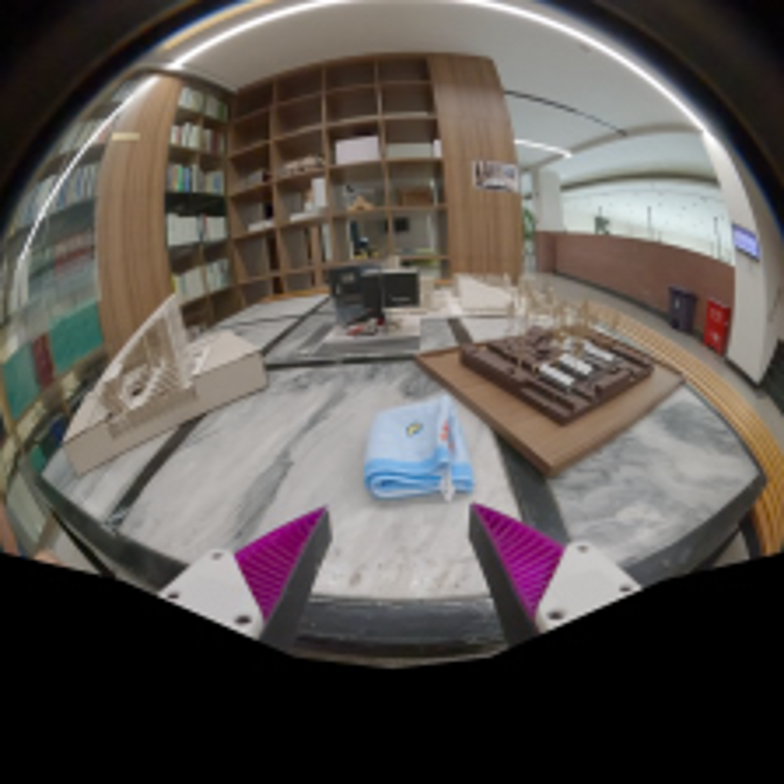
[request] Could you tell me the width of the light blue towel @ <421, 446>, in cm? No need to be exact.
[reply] 12 cm.
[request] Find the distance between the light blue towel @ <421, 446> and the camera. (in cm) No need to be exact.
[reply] 37 cm.
